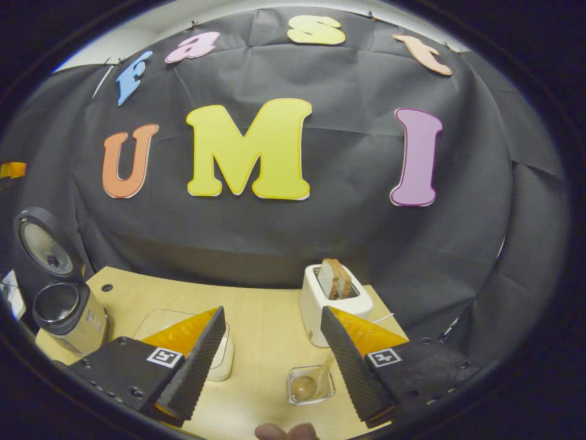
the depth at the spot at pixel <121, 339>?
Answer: 51 mm
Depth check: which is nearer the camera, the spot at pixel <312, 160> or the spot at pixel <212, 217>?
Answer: the spot at pixel <312, 160>
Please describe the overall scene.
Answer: A gripper with two dark jaws and orange-yellow parts extends over a table seen through a wide-angle lens. On the table are a toaster holding bread, an open-lidded appliance on the left, and a small container near the front. Behind the table hangs a black cloth decorated with colourful letters, and what appear to be fingertips are visible at the bottom edge.
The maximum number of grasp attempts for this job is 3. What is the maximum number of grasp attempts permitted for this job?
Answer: The maximum number of grasp attempts permitted is 3.
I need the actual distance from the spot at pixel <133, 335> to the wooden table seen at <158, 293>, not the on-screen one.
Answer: 225 mm
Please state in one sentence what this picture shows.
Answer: The picture shows a fisheye view from a gripper facing a light-coloured table that holds a white toaster and other kitchen items, with large colourful letters on a dark backdrop behind it.
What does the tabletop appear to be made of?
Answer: The tabletop appears to be made of light-coloured wood.
